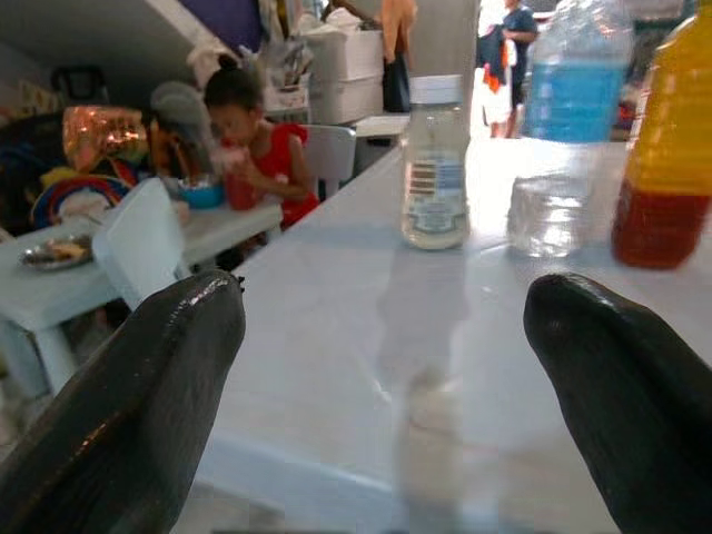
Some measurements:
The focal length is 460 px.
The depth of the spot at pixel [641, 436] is 6.6 centimeters.
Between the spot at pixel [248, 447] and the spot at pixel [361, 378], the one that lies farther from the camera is the spot at pixel [361, 378].
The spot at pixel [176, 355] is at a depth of 6.6 centimeters.
